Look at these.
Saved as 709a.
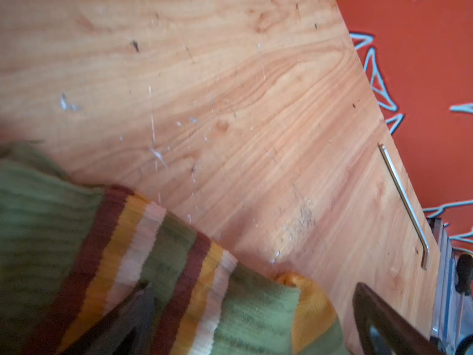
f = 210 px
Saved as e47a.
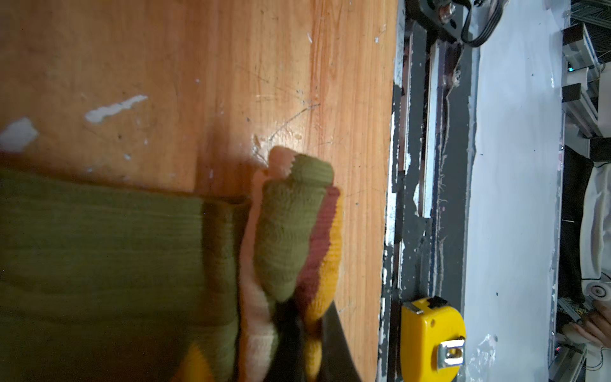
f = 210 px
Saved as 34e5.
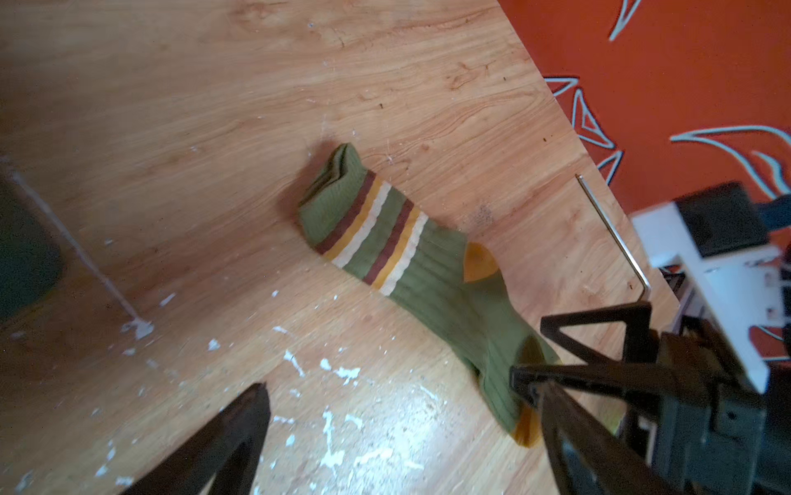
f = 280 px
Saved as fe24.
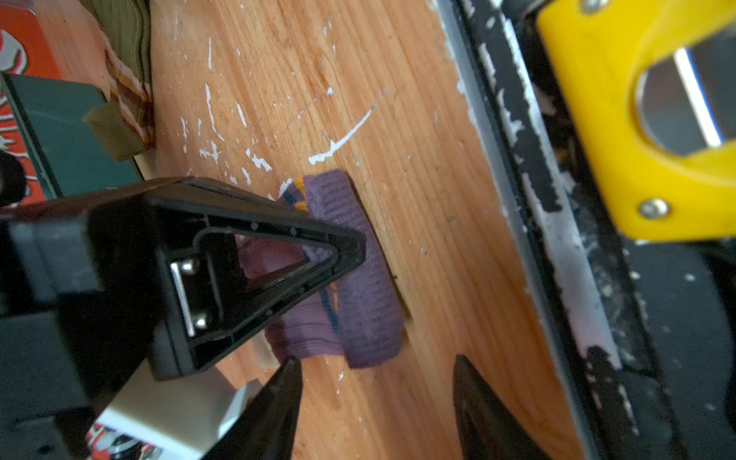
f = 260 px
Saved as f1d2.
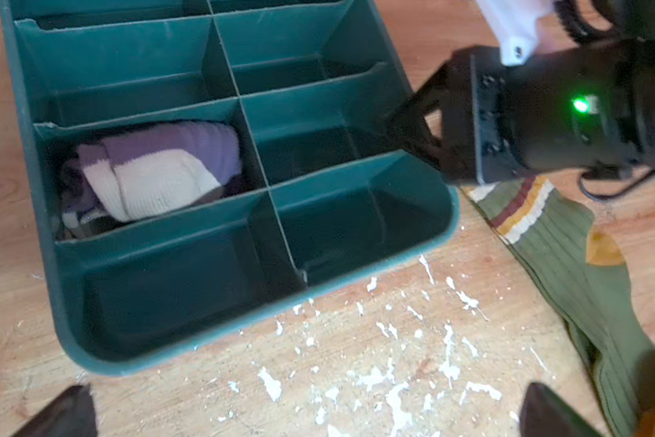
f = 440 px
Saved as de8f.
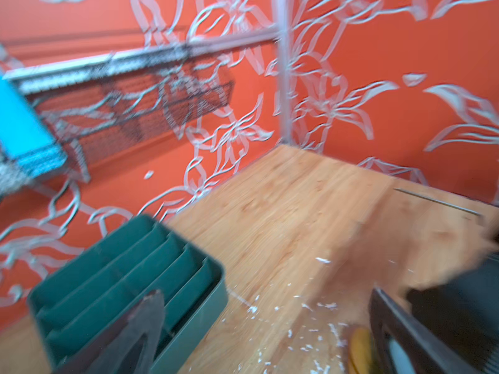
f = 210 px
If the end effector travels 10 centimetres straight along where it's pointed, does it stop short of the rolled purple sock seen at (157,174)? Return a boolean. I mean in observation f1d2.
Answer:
true
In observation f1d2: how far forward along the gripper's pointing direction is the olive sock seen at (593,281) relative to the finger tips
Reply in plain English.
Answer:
24.2 centimetres along the approach axis.
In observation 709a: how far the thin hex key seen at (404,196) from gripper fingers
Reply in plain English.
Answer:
The thin hex key seen at (404,196) is 30.4 centimetres away.
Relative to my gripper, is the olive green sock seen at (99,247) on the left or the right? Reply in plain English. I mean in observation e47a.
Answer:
It's left for the olive green sock seen at (99,247).
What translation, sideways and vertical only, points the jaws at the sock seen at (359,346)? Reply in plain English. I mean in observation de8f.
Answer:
Just 15.5 centimetres right and 28.2 centimetres down.
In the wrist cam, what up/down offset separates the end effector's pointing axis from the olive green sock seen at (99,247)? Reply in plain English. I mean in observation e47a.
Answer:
Move 4.0 centimetres up.
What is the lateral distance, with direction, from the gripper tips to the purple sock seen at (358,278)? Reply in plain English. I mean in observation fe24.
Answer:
Estimate: 0.6 centimetres left.
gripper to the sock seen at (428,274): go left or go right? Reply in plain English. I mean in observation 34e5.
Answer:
The answer is right.
